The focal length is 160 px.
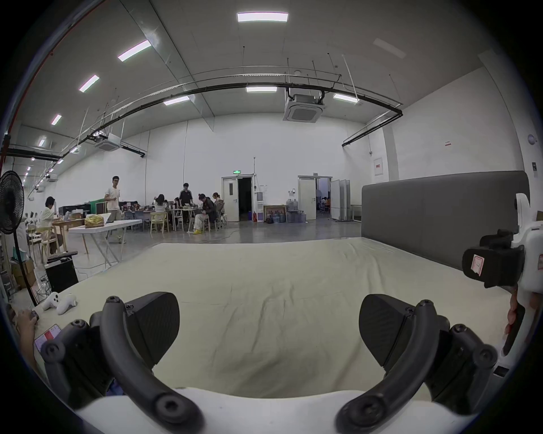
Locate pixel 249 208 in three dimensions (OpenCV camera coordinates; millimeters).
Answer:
(-1087, -472, 7682)

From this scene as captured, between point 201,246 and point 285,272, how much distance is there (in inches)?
31.76

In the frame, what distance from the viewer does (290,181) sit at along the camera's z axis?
7.305 meters

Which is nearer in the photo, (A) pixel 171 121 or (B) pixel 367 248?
(B) pixel 367 248

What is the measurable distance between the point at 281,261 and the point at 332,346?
645 mm

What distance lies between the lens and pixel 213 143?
6776 millimetres

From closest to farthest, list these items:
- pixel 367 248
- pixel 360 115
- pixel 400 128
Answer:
pixel 367 248, pixel 400 128, pixel 360 115

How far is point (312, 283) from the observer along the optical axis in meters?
0.630

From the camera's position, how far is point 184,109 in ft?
17.925

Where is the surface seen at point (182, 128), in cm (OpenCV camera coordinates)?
(-448.1, -449.8, 649.7)

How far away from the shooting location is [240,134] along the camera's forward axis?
6853 millimetres

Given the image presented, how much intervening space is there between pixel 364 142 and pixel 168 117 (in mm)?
10225

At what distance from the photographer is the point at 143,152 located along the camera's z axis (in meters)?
6.314

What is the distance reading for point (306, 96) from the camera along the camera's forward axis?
130.32 inches

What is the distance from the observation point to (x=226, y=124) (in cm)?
673.0

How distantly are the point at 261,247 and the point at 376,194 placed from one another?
1059 millimetres

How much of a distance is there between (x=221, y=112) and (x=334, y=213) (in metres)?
7.235

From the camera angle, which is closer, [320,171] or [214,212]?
[214,212]

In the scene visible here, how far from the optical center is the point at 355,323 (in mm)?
353

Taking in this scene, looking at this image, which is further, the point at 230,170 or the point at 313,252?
the point at 230,170

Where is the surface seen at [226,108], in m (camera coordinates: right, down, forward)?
(-2.080, -5.050, 6.116)

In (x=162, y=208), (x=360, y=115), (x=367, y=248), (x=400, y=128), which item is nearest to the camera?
(x=367, y=248)

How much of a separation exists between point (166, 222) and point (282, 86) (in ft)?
17.643
